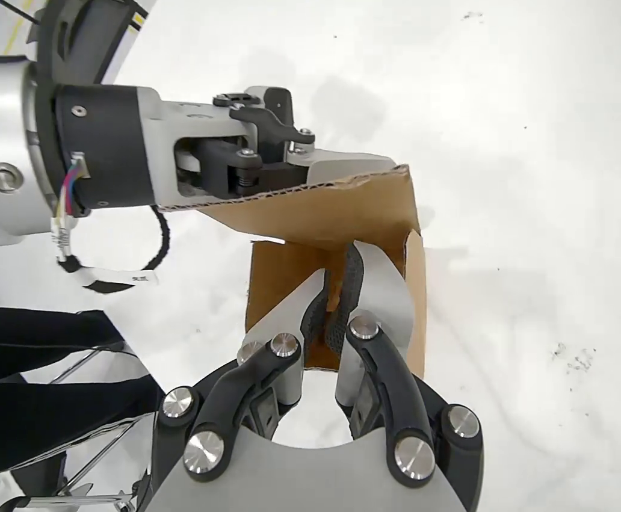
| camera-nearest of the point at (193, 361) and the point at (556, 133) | the point at (556, 133) |
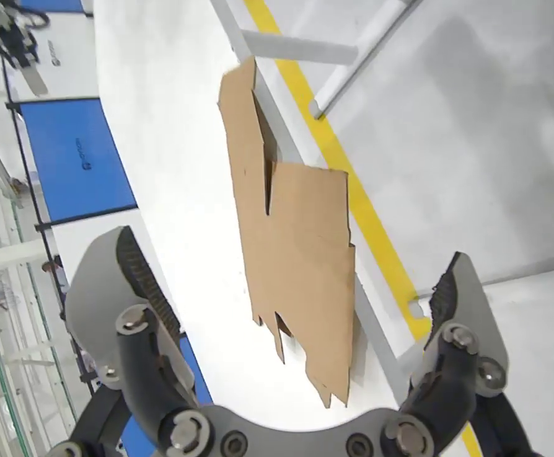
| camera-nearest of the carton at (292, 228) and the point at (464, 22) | the carton at (292, 228) |
